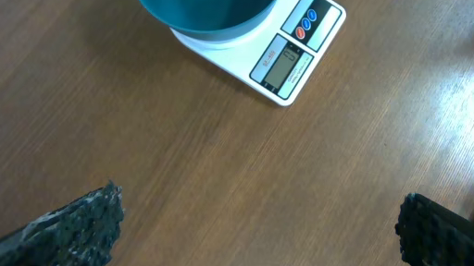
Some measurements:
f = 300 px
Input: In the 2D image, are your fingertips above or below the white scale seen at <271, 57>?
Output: below
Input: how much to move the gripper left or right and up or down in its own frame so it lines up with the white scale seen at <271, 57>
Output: 0.8cm to the right, 4.4cm down
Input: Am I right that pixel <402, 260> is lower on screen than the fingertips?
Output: yes
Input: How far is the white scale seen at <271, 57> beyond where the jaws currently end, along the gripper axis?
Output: 28.8cm
